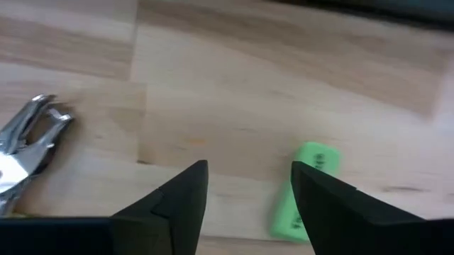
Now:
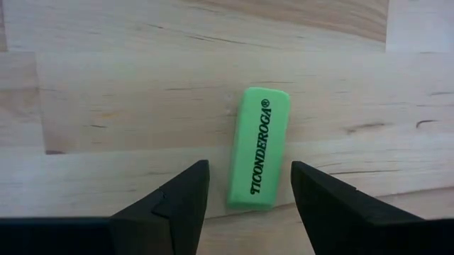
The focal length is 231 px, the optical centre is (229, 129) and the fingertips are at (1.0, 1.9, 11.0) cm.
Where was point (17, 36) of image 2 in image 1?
[138, 70]
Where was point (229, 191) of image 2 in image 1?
[273, 222]
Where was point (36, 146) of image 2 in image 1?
[131, 155]
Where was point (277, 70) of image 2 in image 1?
[333, 129]
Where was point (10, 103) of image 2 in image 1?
[121, 119]
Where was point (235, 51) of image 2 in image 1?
[302, 108]
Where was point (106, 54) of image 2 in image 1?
[199, 93]
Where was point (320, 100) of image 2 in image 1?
[365, 160]
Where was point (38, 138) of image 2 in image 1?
[134, 149]
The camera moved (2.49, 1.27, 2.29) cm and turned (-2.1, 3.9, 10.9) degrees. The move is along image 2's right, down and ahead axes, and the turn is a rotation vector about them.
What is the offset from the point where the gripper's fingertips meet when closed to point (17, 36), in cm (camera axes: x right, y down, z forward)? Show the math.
Same point in image 1: (138, 70)
Lens distortion: small
Without the rotation = (138, 70) rotated by (2.1, -3.9, -10.9) degrees = (108, 80)
Shift in x = 108 - 17 = 91 px
Pixels from centre = 108 - 229 = -121 px
Depth = (focal length * move right - pixels from centre * move ahead) / shift = (231 * 2.49 - (-121) * 2.29) / 91 = (575.19 - (-277.09)) / 91 = 852.28 / 91 = 9.4 cm
Right of the camera = (x - centre x) * depth / focal length = (17 - 229) * 9.4 / 231 = -8.6 cm
Down from the camera = (y - centre y) * depth / focal length = (36 - 129) * 9.4 / 231 = -3.8 cm
Offset = (right, down, depth) - fingertips = (-8.6, -3.8, 9.4) - (1.0, 1.9, 11.0) = (-9.6, -5.7, -1.6) cm
If I closed now, would that point be between the fingertips? no
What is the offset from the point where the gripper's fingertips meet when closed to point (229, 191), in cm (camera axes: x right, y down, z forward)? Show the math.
Same point in image 1: (273, 222)
Lens distortion: small
Without the rotation = (273, 222) rotated by (2.1, -3.9, -10.9) degrees = (272, 203)
Shift in x = 272 - 229 = 43 px
Pixels from centre = 272 - 229 = 43 px
Depth = (focal length * move right - pixels from centre * move ahead) / shift = (231 * 2.49 - 43 * 2.29) / 43 = (575.19 - 98.47) / 43 = 476.72 / 43 = 11.1 cm
Right of the camera = (x - centre x) * depth / focal length = (229 - 229) * 11.1 / 231 = 0.0 cm
Down from the camera = (y - centre y) * depth / focal length = (191 - 129) * 11.1 / 231 = 3.0 cm
Offset = (right, down, depth) - fingertips = (0.0, 3.0, 11.1) - (1.0, 1.9, 11.0) = (-1.0, 1.1, 0.1) cm
If I closed now, would that point be between the fingertips? maybe
